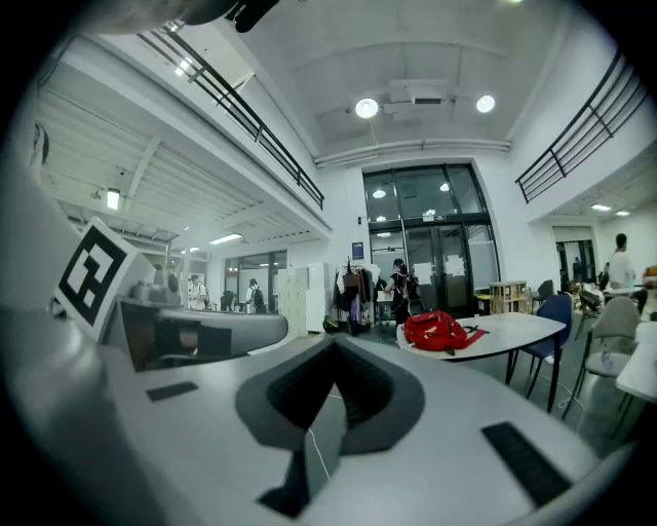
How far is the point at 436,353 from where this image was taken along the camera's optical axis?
633 millimetres

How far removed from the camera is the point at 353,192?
160.61 inches

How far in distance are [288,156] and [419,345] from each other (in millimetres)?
3563

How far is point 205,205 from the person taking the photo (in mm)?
2477

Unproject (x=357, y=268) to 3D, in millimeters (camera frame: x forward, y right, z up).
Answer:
(3527, 549, -129)

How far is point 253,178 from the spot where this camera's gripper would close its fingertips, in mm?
2265

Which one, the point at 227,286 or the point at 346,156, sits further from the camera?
the point at 227,286

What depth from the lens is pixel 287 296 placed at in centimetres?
384.0

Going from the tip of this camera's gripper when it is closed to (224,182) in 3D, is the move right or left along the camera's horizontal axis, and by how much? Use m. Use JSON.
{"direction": "left", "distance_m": 1.700}

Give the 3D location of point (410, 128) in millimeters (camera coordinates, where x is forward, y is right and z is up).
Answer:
(3408, 2215, 3900)

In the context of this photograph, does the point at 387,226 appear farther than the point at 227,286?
No

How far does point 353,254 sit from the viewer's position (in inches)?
151.89

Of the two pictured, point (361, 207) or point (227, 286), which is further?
point (227, 286)

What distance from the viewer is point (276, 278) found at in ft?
15.613

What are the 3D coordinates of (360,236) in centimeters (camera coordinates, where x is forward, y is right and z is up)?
(386.6, 68.5, 66.5)

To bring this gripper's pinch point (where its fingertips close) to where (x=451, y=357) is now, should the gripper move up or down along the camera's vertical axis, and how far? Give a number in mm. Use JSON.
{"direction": "down", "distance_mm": 397}

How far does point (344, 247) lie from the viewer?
395.4cm

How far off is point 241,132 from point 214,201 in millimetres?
1558

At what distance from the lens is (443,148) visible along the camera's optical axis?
3.275 metres

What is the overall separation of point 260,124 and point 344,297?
11.860ft

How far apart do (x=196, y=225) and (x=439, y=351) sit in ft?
16.201

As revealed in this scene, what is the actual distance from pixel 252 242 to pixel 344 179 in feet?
12.039

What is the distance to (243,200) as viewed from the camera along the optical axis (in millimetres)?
2489

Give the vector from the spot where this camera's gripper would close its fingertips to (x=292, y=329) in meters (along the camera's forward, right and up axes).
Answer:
(3.558, -1.043, -1.614)

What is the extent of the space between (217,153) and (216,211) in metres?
1.846
